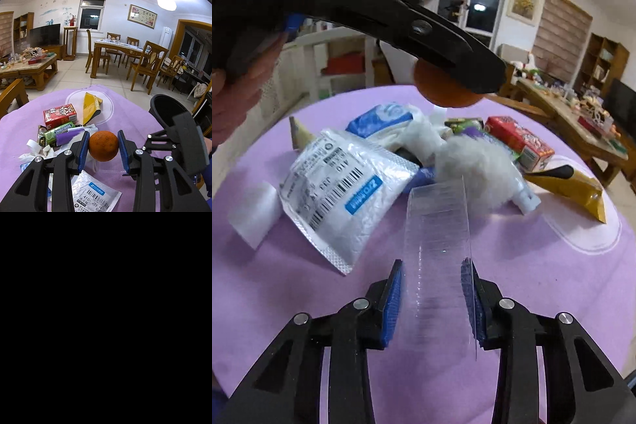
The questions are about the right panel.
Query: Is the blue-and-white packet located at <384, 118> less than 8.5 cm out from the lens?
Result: Nope.
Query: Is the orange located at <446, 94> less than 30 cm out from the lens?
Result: Yep.
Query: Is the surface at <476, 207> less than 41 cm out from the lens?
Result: Yep.
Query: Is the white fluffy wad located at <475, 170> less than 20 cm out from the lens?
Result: Yep.
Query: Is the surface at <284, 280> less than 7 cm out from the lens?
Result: Nope.
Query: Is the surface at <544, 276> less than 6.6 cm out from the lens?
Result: Nope.
